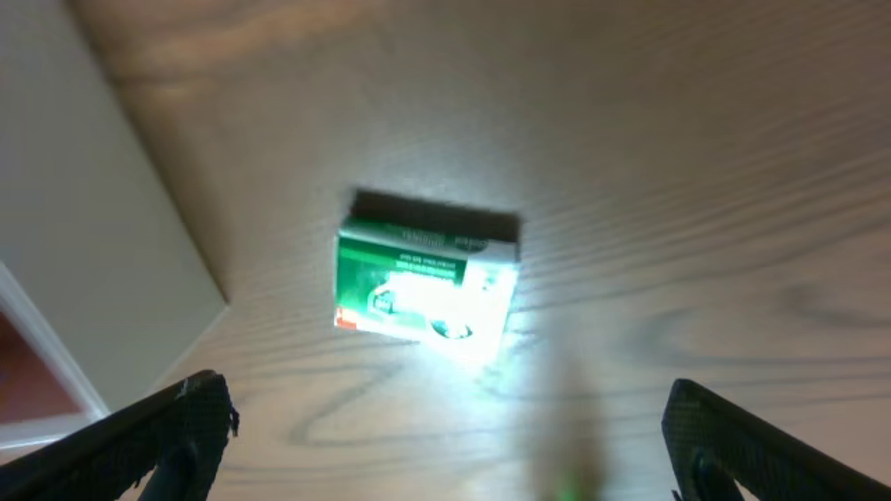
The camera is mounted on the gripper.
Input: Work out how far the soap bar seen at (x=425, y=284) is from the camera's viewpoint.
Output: Approx. 21.2 centimetres
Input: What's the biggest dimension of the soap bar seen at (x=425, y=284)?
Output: Approx. 8.3 centimetres
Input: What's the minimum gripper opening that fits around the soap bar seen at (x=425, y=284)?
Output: Approx. 5.4 centimetres
